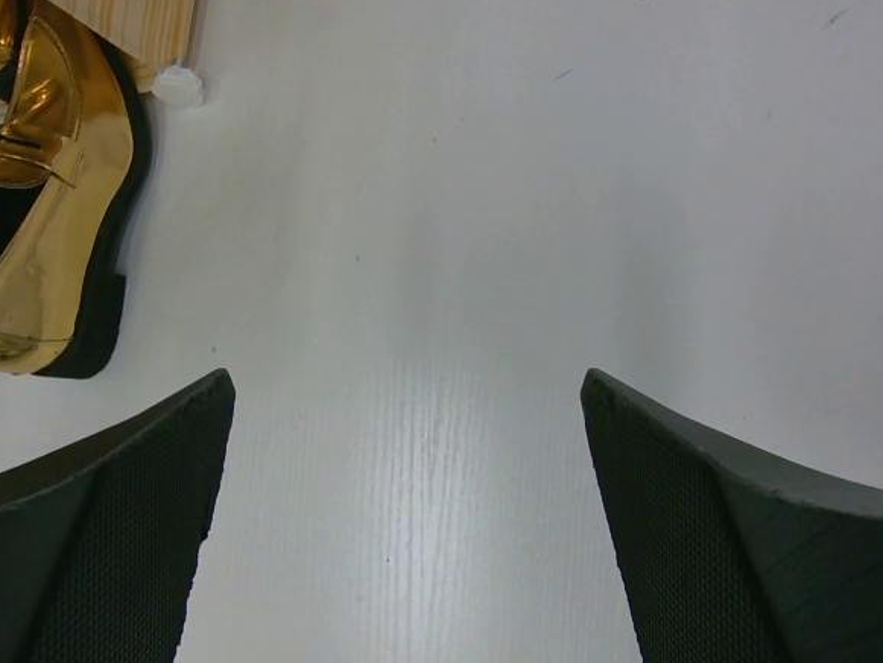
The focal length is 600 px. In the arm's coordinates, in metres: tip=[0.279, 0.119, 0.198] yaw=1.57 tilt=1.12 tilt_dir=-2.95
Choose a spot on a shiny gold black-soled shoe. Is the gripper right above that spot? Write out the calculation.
Shiny gold black-soled shoe: pixel (28, 294)
Where the gripper would land: (535, 406)
Error right in the picture ~ -0.304 m
Error up in the picture ~ 0.073 m
Picture right, in the arm's axes = (cos(yaw), sin(yaw)) = (cos(1.57), sin(1.57)) = (0.001, 1.000)
Picture up, in the arm's axes = (-sin(yaw), cos(yaw)) = (-1.000, 0.001)
Move = error right * picture right + error up * picture up = -0.304 * (0.001, 1.000) + 0.073 * (-1.000, 0.001) = (-0.073, -0.304) m
Goal = tip + move = (0.279, 0.119) + (-0.073, -0.304) = (0.206, -0.185) m
Distance to move = sqrt((-0.073)**2 + (-0.304)**2) = 0.313 m
Lined up (within 0.02 m)? 0.313 >= 0.02, so no
